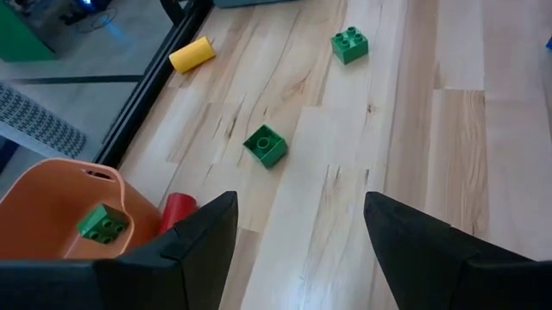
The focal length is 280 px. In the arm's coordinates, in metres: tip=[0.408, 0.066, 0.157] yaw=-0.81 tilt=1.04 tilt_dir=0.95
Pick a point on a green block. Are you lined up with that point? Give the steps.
Green block: pixel (100, 227)
Where the gripper would land if lowered straight down: (347, 289)
Gap right in the image ≈ -0.233 m
Gap up in the image ≈ 0.064 m
Image right, in the arm's axes = (cos(yaw), sin(yaw)) = (cos(-0.81), sin(-0.81)) = (0.689, -0.724)
Image up, in the arm's axes = (-sin(yaw), cos(yaw)) = (0.724, 0.689)
Move = gap right × image right + gap up × image up = -0.233 × (0.689, -0.724) + 0.064 × (0.724, 0.689) = (-0.114, 0.213) m
New position = tip + move = (0.408, 0.066) + (-0.114, 0.213) = (0.294, 0.279) m
Length of the move = √((-0.114)² + 0.213²) = 0.242 m
Lined up (within 0.02 m)? 0.242 ≥ 0.02, so no
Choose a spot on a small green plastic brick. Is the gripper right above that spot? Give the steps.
Small green plastic brick: pixel (349, 41)
Where the gripper would land if lowered straight down: (347, 289)
Gap right in the image ≈ 0.046 m
Gap up in the image ≈ 0.256 m
Image right, in the arm's axes = (cos(yaw), sin(yaw)) = (cos(-0.81), sin(-0.81)) = (0.689, -0.724)
Image up, in the arm's axes = (-sin(yaw), cos(yaw)) = (0.724, 0.689)
Move = gap right × image right + gap up × image up = 0.046 × (0.689, -0.724) + 0.256 × (0.724, 0.689) = (0.217, 0.143) m
New position = tip + move = (0.408, 0.066) + (0.217, 0.143) = (0.625, 0.209) m
Length of the move = √(0.217² + 0.143²) = 0.260 m
Lined up (within 0.02 m)? 0.260 ≥ 0.02, so no
